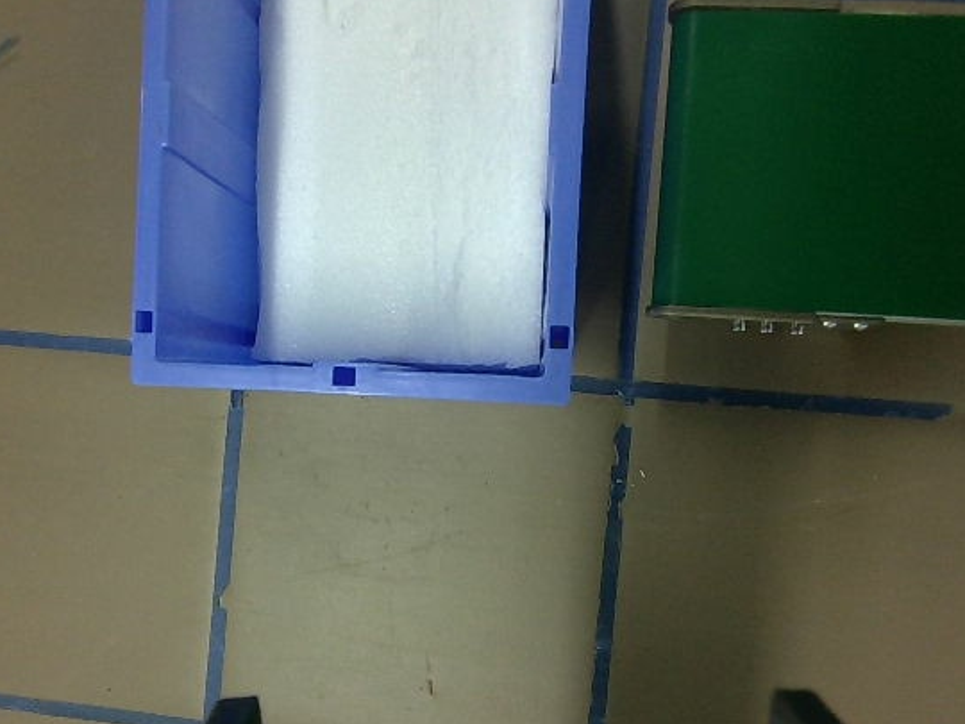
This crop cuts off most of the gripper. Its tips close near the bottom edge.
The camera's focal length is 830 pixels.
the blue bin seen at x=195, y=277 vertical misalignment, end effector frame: up: 97mm
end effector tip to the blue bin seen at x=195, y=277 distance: 318mm
